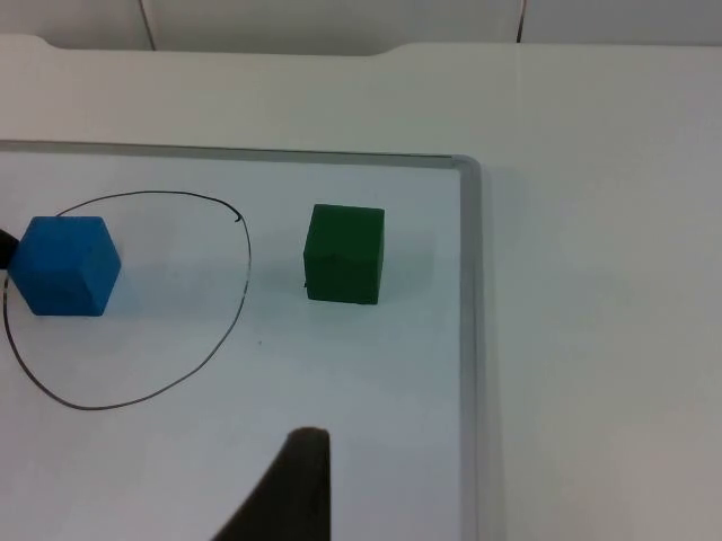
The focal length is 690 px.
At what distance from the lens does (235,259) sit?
51.9 centimetres

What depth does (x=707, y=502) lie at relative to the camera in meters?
0.39

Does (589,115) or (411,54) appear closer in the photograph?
(589,115)

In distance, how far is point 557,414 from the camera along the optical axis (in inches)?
16.82

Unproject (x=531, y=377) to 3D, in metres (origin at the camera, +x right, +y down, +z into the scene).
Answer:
(0.111, 0.056, 0.445)

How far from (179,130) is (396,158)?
0.20 meters

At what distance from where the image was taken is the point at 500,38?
73.6cm

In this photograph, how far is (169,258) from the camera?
20.56 inches

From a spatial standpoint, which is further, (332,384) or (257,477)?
(332,384)

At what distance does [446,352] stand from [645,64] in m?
0.41

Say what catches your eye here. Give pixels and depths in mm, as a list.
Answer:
- dark green matte cube [344,254]: 449 mm

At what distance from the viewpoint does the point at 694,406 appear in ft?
1.40

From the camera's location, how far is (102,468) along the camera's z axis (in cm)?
41.0

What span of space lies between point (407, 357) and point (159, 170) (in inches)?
11.29

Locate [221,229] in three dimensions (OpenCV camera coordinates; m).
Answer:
(-0.109, -0.048, 0.542)

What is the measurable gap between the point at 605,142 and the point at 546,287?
0.18 metres

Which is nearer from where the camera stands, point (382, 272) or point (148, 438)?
point (148, 438)

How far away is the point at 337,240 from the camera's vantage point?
45.5cm
